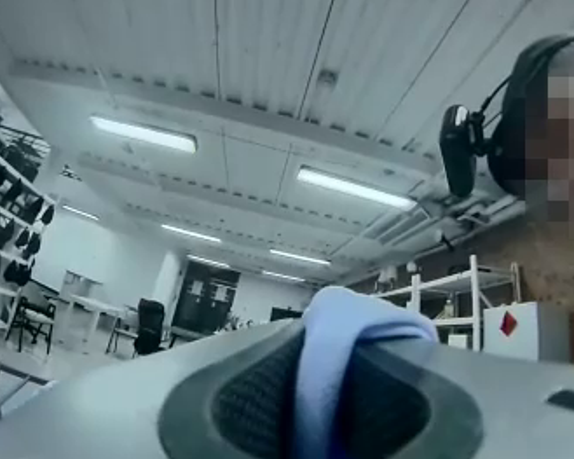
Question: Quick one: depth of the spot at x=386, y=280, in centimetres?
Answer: 389.6 cm

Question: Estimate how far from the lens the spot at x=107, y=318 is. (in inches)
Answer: 210.3 in

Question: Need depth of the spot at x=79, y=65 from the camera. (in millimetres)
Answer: 1978 mm

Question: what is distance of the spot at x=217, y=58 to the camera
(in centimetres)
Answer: 174.9 cm

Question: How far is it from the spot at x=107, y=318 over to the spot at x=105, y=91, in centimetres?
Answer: 521.8 cm

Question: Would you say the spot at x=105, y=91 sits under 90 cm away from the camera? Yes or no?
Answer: no

